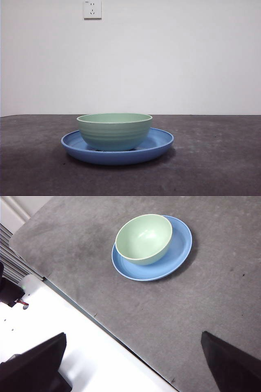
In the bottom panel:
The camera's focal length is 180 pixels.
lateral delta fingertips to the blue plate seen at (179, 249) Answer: Right: 4.3 in
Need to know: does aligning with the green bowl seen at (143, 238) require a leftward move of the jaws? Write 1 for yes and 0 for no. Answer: 0
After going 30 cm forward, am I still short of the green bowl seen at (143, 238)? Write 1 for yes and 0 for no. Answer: 1
